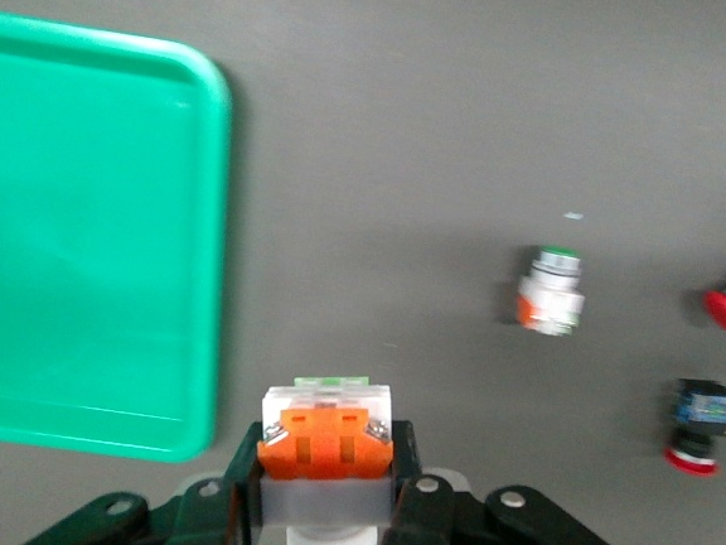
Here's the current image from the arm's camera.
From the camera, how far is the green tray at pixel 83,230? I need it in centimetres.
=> 38 centimetres.
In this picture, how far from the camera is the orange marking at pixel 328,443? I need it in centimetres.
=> 13 centimetres.
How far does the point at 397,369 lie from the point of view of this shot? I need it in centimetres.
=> 41 centimetres.
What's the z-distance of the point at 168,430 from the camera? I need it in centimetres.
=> 42 centimetres.
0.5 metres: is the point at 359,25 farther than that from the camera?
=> No.
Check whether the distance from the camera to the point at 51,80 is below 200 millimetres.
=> No.
